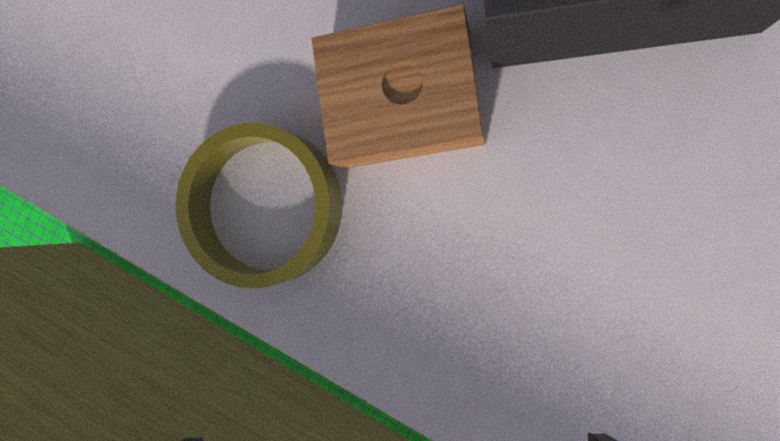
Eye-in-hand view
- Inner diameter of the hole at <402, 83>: 0.021 meters
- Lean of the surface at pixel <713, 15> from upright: 0°
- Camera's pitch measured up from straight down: 12°
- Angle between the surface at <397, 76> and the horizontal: 0°
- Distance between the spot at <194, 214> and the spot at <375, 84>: 0.130 meters
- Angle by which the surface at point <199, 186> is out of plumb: 0°
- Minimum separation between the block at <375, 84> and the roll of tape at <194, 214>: 0.007 meters
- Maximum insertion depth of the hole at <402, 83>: 0.004 meters
